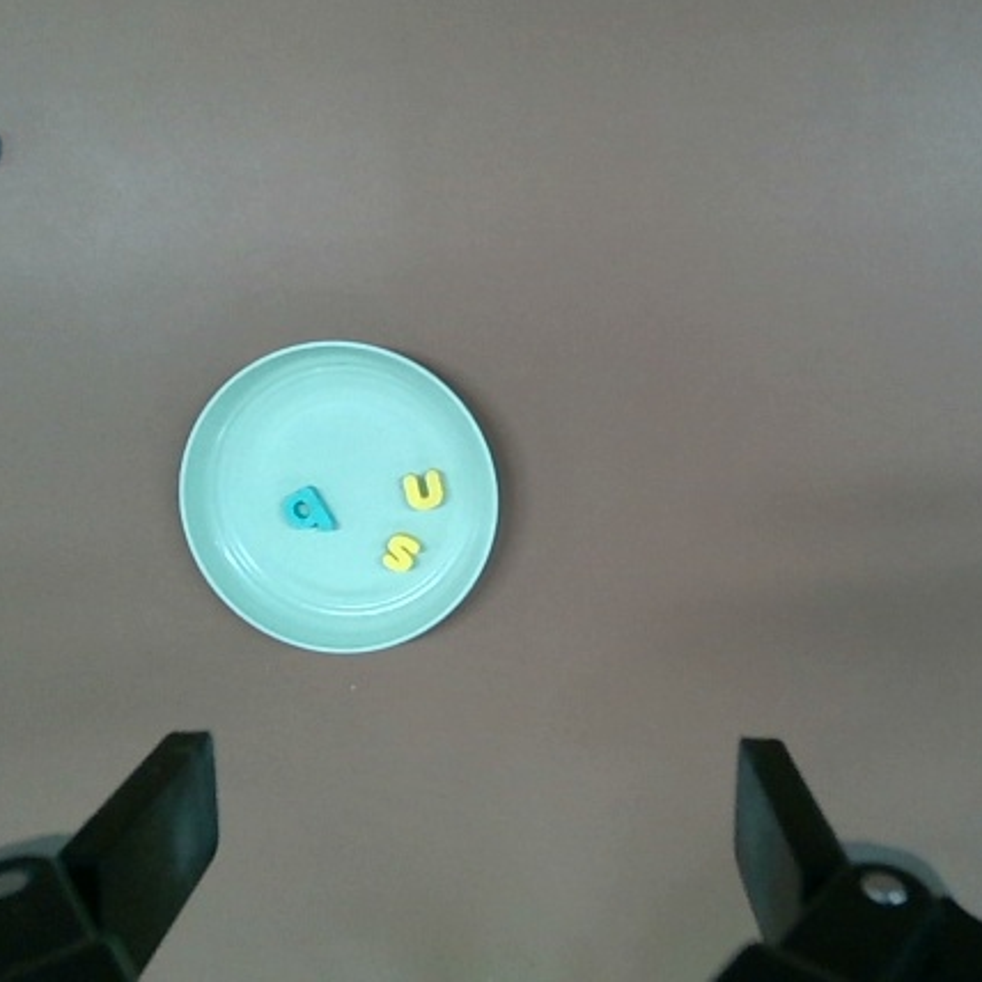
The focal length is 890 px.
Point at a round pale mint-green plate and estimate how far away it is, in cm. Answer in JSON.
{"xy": [336, 418], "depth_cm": 56.3}
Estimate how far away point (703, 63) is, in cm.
53.3
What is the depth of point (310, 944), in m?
0.627
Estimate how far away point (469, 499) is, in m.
0.564
